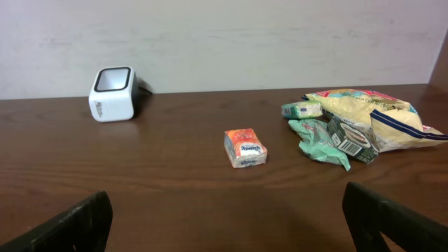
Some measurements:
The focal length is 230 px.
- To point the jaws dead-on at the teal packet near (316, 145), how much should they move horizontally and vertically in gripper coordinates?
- 151 mm right; 111 mm down
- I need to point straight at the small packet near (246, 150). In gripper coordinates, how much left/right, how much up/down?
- 37 mm right; 111 mm down
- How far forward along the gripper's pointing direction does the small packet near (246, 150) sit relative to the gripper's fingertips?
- 232 mm
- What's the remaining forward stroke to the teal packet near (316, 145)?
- 248 mm
